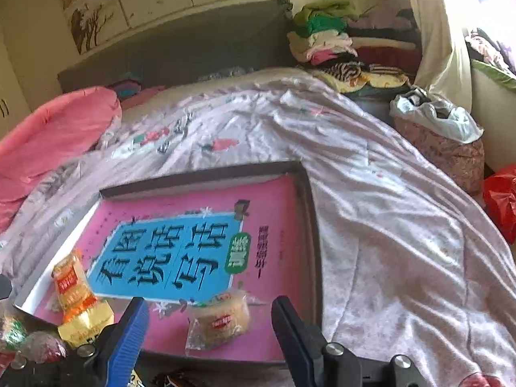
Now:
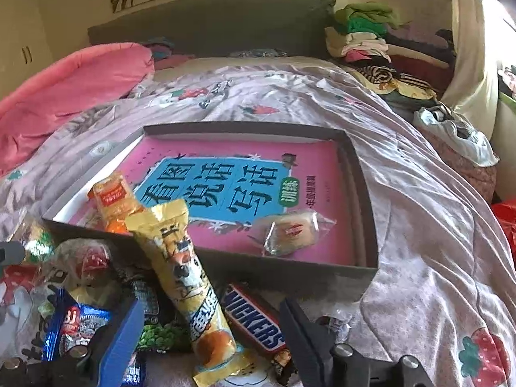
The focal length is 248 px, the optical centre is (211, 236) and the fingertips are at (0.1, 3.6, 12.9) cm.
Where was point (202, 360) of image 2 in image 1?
out of view
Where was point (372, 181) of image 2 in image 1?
[337, 216]
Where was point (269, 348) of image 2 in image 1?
out of view
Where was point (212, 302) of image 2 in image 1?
out of view
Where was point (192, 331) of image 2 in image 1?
out of view
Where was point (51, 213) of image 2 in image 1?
[19, 300]
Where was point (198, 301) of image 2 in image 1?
out of view
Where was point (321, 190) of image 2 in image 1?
[274, 243]
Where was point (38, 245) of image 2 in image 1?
[12, 335]
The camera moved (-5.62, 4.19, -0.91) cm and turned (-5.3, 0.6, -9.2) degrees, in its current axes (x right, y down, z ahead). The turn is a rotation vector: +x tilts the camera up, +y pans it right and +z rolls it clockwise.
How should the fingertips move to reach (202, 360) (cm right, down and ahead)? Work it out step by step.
In image 1: out of view, so can't triangulate
Depth ≈ 13.3 cm
Right of the camera ≈ -0.6 cm
Down from the camera ≈ 7.3 cm
Offset = (right, down, depth) - fingertips = (-0.6, 7.3, 13.3) - (0.1, 3.6, 12.9) = (-0.7, 3.7, 0.4) cm
Would closing now pinch that exact spot? no
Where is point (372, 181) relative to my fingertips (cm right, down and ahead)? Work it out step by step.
In image 1: (337, 216)
Lens distortion: too large to triangulate
Depth ≈ 23.0 cm
Right of the camera ≈ 18.0 cm
Down from the camera ≈ -6.3 cm
Offset = (right, down, depth) - fingertips = (18.0, -6.3, 23.0) - (0.1, 3.6, 12.9) = (17.9, -9.9, 10.1) cm
Would closing now pinch that exact spot? no
